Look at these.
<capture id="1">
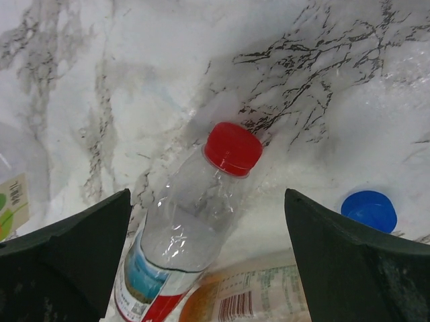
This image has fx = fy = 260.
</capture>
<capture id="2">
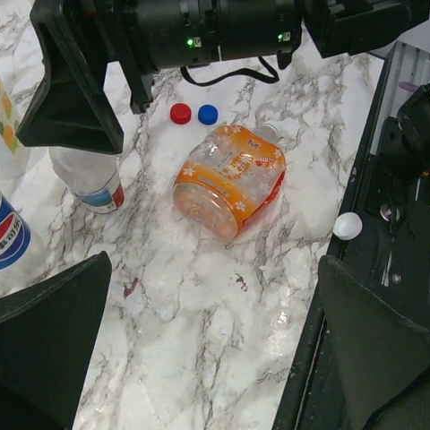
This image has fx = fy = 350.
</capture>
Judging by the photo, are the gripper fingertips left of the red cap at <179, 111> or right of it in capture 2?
right
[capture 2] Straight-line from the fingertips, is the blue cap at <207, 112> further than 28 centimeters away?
yes
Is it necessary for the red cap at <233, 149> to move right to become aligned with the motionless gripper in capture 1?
no
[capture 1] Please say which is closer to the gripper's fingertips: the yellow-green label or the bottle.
the bottle
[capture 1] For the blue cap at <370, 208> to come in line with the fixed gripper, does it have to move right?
no
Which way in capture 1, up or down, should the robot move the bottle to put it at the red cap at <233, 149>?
up
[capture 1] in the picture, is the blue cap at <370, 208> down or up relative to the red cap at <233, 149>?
down
